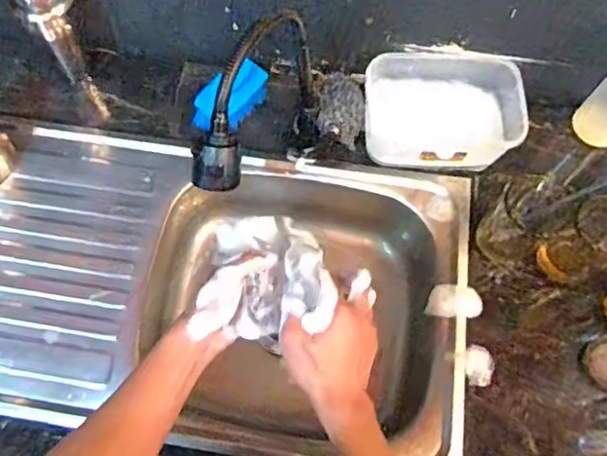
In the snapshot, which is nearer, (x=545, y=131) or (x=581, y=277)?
(x=581, y=277)

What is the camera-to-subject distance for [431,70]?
0.787m

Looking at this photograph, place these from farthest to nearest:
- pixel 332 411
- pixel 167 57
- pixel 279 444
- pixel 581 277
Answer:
1. pixel 167 57
2. pixel 581 277
3. pixel 279 444
4. pixel 332 411

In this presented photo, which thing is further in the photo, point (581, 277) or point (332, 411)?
point (581, 277)

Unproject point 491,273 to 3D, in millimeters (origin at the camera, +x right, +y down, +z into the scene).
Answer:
(238, 58, 738)

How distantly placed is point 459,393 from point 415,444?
3.19 inches

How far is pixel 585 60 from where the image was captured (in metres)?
0.768

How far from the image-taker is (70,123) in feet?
2.745

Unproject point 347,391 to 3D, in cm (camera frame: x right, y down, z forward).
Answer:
(3.9, 14.7, 50.5)

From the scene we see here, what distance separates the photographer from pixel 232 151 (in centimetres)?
53.5

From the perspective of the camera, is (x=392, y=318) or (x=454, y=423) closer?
(x=454, y=423)

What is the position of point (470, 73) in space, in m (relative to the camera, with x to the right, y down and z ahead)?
(0.226, -0.210, 0.796)

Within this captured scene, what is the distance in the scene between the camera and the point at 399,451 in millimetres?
695

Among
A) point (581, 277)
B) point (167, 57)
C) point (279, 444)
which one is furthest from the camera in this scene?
point (167, 57)

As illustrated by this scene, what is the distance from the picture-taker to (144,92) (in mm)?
836

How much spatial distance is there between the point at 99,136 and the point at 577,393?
75.4 cm

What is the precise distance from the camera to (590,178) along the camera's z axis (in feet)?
2.870

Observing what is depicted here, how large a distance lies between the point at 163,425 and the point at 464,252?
1.448 feet

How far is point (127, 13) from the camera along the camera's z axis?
79.3 centimetres

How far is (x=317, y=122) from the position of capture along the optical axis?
776 mm

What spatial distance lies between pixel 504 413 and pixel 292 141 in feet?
1.436

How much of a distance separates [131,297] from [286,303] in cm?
25.9
